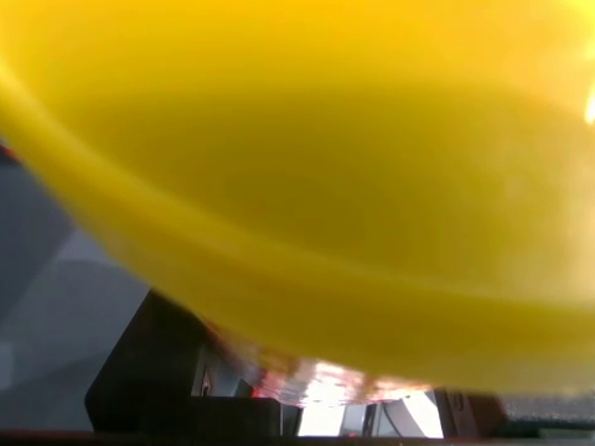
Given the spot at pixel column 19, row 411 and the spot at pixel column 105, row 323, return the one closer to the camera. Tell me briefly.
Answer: The spot at pixel column 19, row 411.
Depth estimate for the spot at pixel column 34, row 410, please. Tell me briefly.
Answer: Depth: 197 mm.
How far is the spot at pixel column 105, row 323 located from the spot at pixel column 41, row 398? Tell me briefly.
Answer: That's roughly 47 mm.
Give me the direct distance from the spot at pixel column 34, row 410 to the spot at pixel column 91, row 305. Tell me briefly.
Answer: That's roughly 58 mm.
